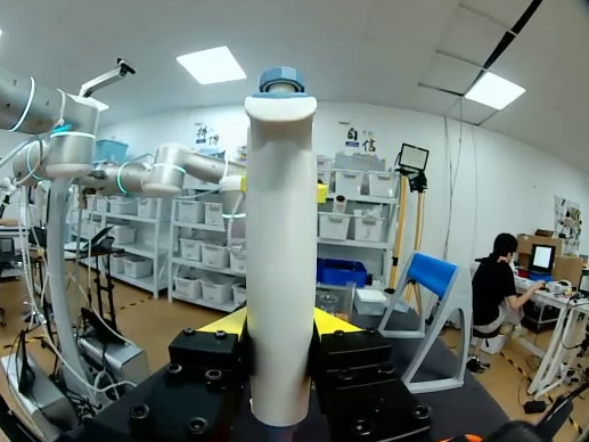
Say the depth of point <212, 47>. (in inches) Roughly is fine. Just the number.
68
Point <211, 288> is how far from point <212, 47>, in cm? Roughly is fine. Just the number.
244
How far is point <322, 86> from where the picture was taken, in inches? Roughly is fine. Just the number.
96
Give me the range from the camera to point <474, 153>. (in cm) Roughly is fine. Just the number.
247
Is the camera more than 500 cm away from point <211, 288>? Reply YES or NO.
NO
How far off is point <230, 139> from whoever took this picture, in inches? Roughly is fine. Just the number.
115
